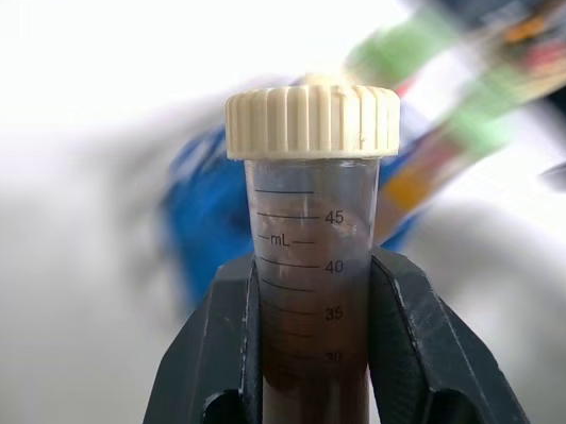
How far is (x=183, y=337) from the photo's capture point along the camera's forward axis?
0.219ft

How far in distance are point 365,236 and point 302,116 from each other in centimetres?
2.6

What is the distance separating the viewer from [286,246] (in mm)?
77

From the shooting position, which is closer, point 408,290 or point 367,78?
point 408,290

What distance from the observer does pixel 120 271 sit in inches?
8.44

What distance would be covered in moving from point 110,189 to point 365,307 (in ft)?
0.647

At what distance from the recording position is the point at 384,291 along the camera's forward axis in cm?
7.7

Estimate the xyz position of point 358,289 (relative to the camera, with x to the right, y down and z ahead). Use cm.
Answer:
(1.4, 1.5, 8.0)

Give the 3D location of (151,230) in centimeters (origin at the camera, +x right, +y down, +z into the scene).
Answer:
(-7.4, 1.0, 23.6)

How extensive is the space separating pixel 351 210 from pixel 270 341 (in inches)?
1.19

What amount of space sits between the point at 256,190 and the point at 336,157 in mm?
17

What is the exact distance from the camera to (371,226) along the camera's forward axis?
0.270ft

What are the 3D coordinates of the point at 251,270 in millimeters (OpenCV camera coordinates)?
(-6, 12, 85)

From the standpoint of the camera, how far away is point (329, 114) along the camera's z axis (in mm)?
71

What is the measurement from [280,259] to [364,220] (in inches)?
0.68

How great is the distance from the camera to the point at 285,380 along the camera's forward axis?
81 mm

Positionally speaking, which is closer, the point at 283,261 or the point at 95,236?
the point at 283,261

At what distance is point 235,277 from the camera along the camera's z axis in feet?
0.265

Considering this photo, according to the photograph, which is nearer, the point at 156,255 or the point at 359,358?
the point at 359,358

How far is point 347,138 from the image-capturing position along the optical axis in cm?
7.2

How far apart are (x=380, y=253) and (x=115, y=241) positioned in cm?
17.4
